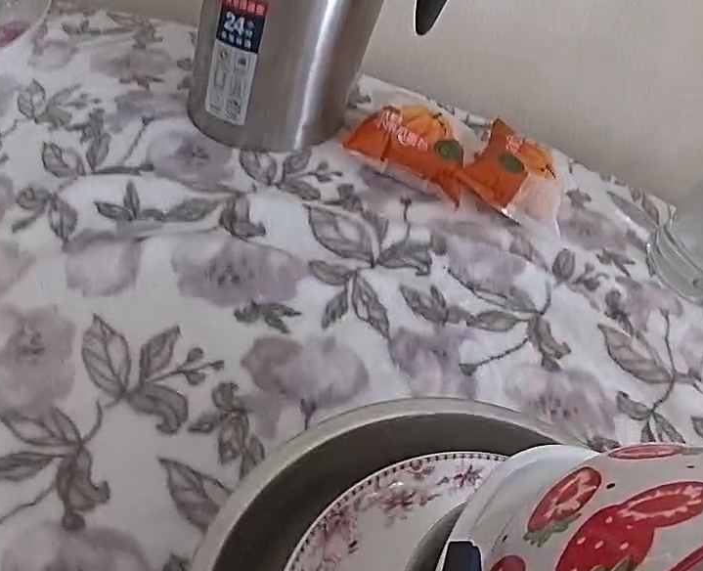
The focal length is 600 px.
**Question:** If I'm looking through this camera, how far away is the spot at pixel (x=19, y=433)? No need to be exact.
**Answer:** 27 centimeters

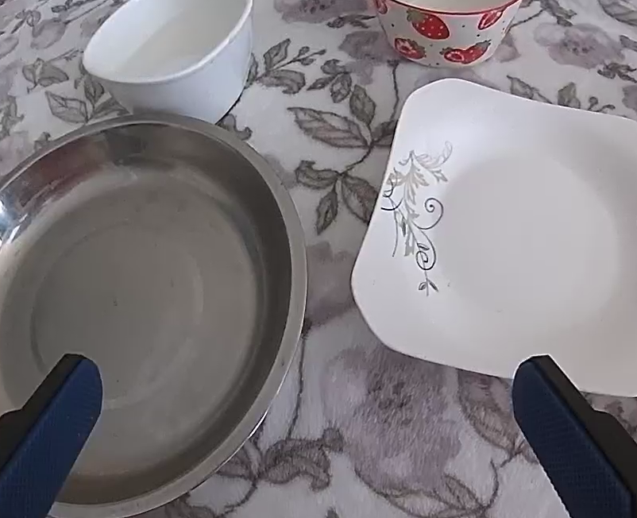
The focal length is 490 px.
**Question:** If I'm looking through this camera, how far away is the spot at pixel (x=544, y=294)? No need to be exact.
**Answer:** 23 centimeters

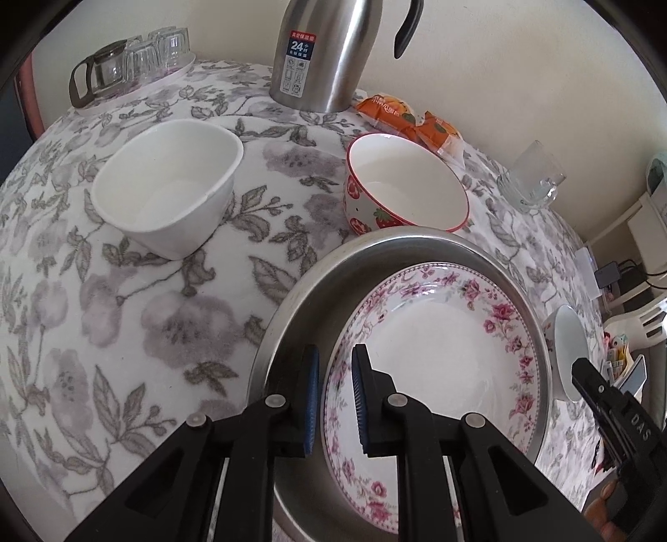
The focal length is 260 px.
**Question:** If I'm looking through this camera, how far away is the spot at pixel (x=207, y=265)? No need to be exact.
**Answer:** 18 centimeters

